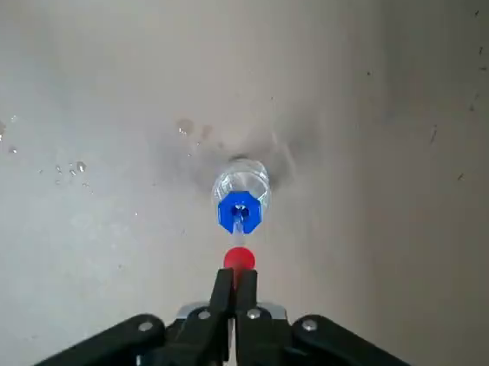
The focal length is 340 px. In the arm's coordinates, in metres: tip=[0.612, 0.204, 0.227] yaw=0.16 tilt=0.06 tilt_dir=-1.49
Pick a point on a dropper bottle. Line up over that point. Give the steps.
Dropper bottle: pixel (238, 198)
Spot straight below the gripper: (247, 210)
Gap right in the picture ≈ -0.007 m
Gap up in the picture ≈ 0.010 m
Picture right, in the arm's axes = (cos(yaw), sin(yaw)) = (cos(0.16), sin(0.16)) = (0.987, 0.159)
Picture up, in the arm's axes = (-sin(yaw), cos(yaw)) = (-0.159, 0.987)
Move = gap right · picture right + gap up · picture up = -0.007 · (0.987, 0.159) + 0.010 · (-0.159, 0.987) = (-0.008, 0.009) m
Target = tip + move = (0.612, 0.204) + (-0.008, 0.009) = (0.604, 0.213) m
Length of the move = √((-0.008)² + 0.009²) = 0.012 m
Lined up before moving (within 0.02 m)? 0.012 < 0.02, so yes
